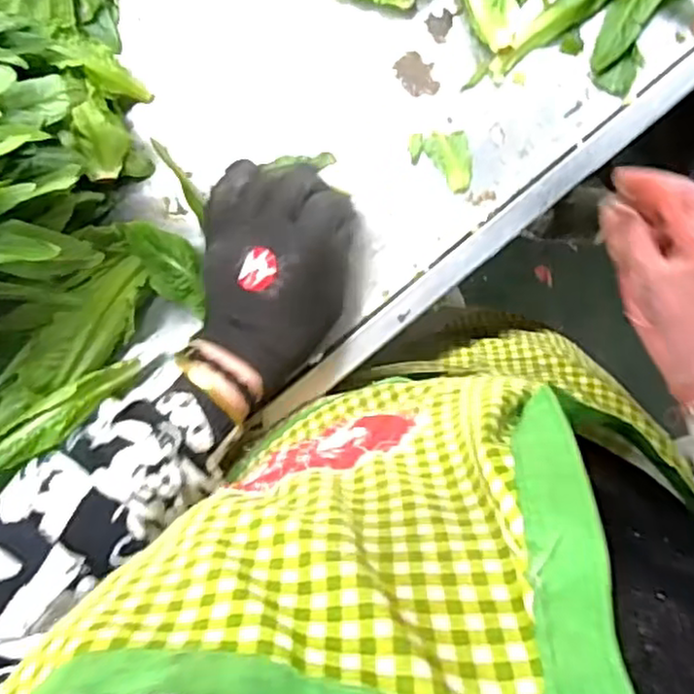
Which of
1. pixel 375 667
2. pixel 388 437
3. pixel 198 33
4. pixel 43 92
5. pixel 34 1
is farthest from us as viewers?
pixel 198 33

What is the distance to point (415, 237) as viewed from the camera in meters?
0.49

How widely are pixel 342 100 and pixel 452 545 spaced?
35.1 centimetres

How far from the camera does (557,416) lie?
0.896ft

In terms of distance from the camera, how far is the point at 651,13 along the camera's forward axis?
0.45m

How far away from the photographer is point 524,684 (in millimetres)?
191

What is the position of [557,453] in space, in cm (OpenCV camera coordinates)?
(7.4, 3.6, 24.8)

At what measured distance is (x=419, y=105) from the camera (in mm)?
477

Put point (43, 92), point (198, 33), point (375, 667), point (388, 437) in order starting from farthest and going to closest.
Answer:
1. point (198, 33)
2. point (43, 92)
3. point (388, 437)
4. point (375, 667)

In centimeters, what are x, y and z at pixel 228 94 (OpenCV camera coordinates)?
(-8.8, -18.8, 49.3)

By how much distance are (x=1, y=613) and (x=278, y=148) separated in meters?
0.32

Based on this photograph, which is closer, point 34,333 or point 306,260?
point 306,260

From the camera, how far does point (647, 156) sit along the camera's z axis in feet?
3.78

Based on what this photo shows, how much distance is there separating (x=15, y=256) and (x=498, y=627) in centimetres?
28.2

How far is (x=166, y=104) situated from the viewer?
492 mm

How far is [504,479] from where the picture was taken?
23.9 cm

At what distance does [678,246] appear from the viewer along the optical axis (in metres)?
0.38

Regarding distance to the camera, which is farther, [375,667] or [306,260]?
[306,260]

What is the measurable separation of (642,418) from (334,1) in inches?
14.32

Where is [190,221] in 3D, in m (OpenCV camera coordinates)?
(-0.114, -0.093, 0.497)

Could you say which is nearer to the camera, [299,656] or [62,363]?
[299,656]

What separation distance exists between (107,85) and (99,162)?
0.05 meters

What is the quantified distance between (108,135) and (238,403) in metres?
0.21
